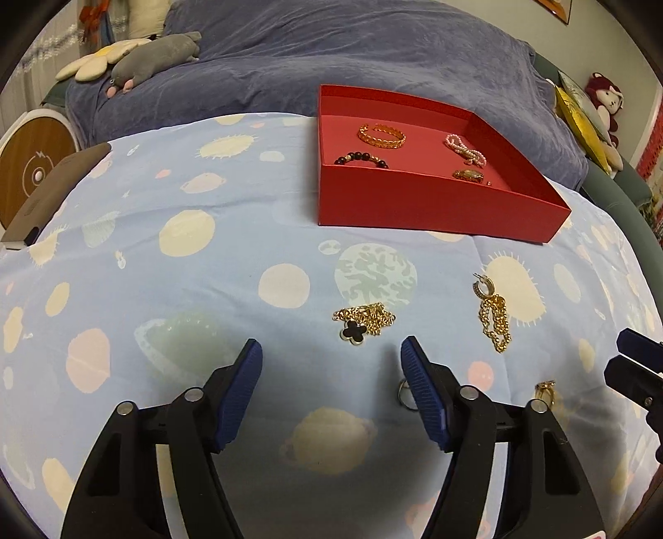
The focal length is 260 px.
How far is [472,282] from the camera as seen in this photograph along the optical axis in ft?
0.534

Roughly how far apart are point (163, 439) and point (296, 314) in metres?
0.093

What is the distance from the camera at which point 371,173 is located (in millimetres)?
144

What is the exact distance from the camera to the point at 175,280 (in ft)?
0.458

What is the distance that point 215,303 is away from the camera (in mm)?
135

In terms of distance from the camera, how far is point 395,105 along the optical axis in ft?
0.979

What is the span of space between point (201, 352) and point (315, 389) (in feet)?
0.203

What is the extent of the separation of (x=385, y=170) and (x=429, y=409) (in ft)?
0.420

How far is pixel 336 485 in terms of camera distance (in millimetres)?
88

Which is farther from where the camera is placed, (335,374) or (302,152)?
(302,152)

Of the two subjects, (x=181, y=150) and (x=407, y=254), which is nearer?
(x=407, y=254)

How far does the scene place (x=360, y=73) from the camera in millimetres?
577

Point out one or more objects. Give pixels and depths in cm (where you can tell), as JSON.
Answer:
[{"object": "red box", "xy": [435, 207], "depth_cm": 16.7}, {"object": "clover necklace", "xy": [365, 324]}, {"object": "planet-print cloth", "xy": [166, 257], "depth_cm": 14.8}]

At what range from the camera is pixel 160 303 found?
0.130 metres

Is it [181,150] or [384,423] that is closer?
[384,423]

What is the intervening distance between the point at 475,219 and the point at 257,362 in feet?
0.597

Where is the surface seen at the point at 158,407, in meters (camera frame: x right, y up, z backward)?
(-0.064, -0.047, -0.069)

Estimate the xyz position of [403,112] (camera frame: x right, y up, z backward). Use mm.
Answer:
(103, 241, -307)
